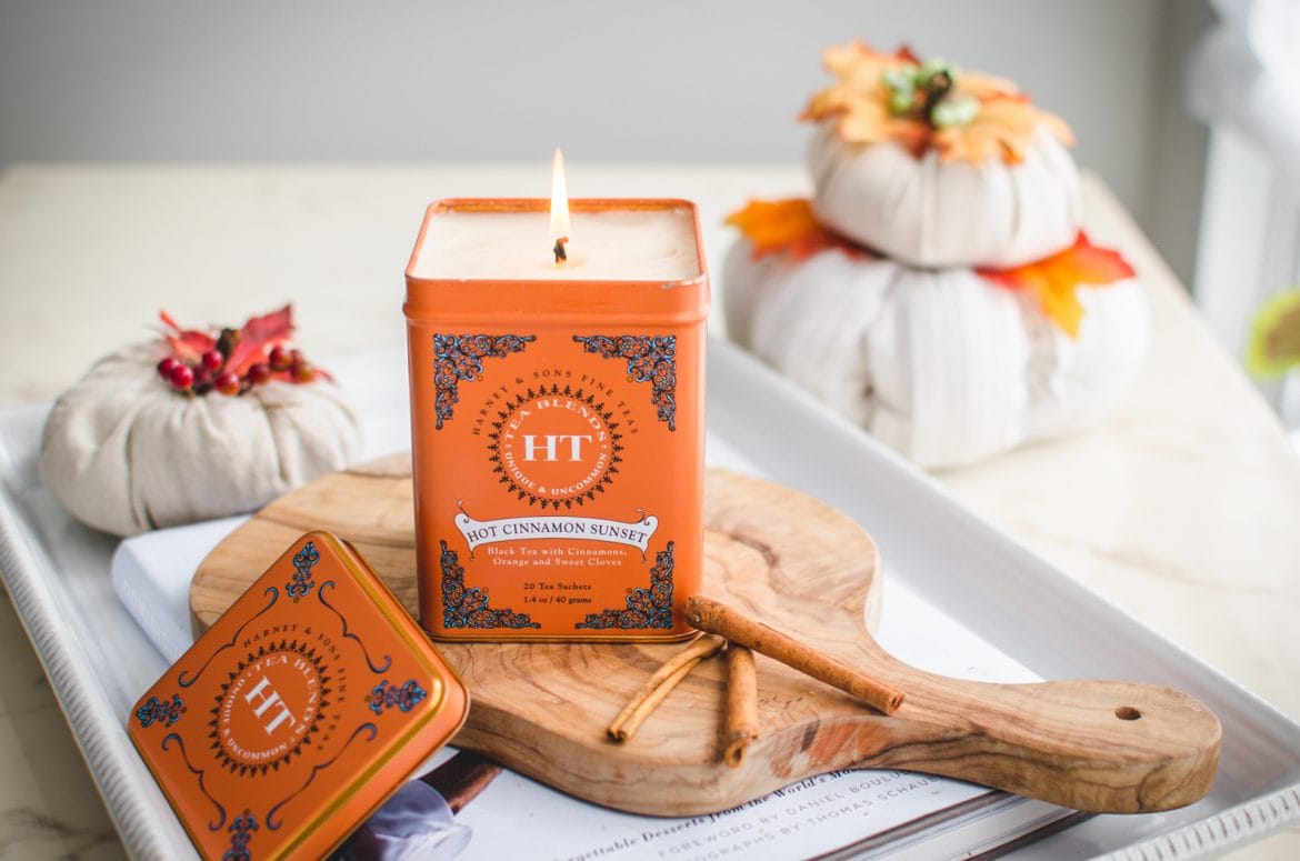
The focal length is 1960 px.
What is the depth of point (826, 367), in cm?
71.2
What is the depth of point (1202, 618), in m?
0.619
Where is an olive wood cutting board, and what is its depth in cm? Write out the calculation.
Position in the image: (798, 713)
Edge pixels: (206, 564), (1212, 768)
Apparent size = √((1212 - 206)² + (768 - 564)²) = 1026 px
Physical size ≈ 25.8 cm
Depth = focal length × physical size / apparent size = 1960 × 25.8 / 1026 = 49.3 cm
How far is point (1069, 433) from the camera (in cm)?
74.9
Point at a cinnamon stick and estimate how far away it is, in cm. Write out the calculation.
Position in the image: (789, 653)
Edge pixels: (688, 603), (901, 702)
Apparent size = √((901 - 688)² + (702 - 603)²) = 235 px
Physical size ≈ 6.0 cm
Depth = focal length × physical size / apparent size = 1960 × 6.0 / 235 = 50.0 cm
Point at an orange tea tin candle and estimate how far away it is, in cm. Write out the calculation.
Position in the image: (557, 418)
Edge pixels: (557, 637), (568, 203)
Apparent size = √((568 - 557)² + (637 - 203)²) = 434 px
Physical size ≈ 11.0 cm
Depth = focal length × physical size / apparent size = 1960 × 11.0 / 434 = 49.7 cm
